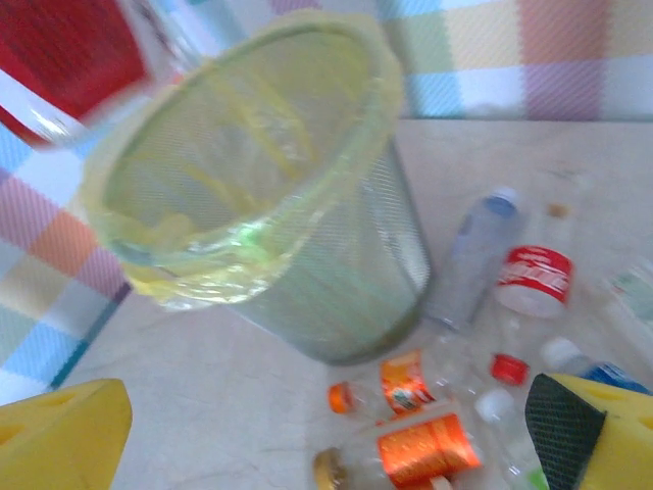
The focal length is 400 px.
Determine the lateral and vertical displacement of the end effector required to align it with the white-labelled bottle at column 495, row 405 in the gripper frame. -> Right by 5.8 in, down by 7.9 in.
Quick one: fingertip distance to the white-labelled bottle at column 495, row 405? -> 12.0 in.
